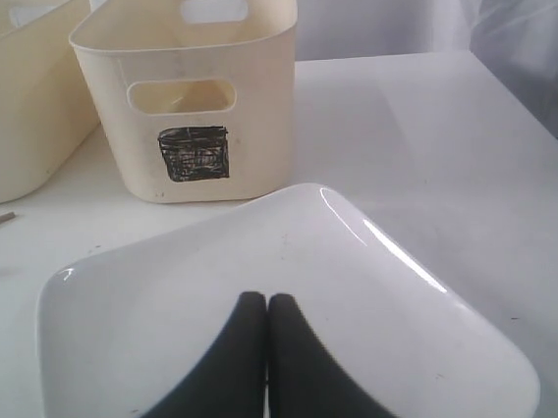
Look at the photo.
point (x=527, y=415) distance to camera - 25.6 cm.
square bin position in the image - (x=189, y=99)
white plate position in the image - (x=345, y=276)
